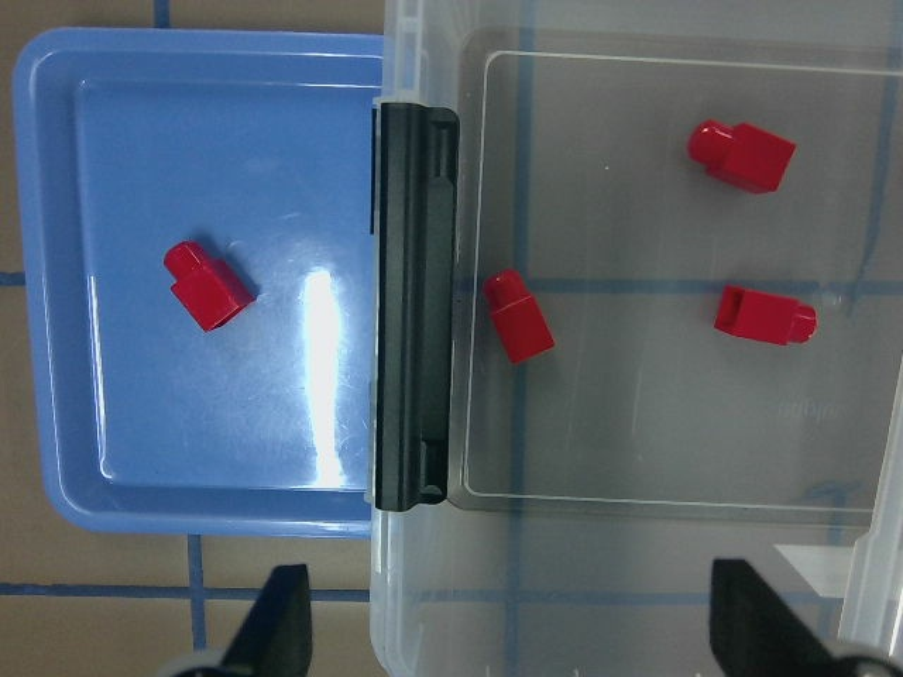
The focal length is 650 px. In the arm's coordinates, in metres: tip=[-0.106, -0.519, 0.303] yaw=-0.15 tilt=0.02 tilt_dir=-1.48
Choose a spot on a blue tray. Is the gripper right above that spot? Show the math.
Blue tray: pixel (164, 137)
Where the gripper would land: (474, 367)
Error right in the picture ≈ -0.204 m
Error up in the picture ≈ 0.162 m
Picture right, in the arm's axes = (cos(yaw), sin(yaw)) = (cos(-0.15), sin(-0.15)) = (0.989, -0.149)
Picture up, in the arm's axes = (-sin(yaw), cos(yaw)) = (0.149, 0.989)
Move = error right × picture right + error up × picture up = -0.204 × (0.989, -0.149) + 0.162 × (0.149, 0.989) = (-0.178, 0.191) m
Goal = tip + move = (-0.106, -0.519) + (-0.178, 0.191) = (-0.284, -0.328) m
Distance to move = √((-0.178)² + 0.191²) = 0.261 m
Lined up (within 0.02 m)? 0.261 ≥ 0.02, so no
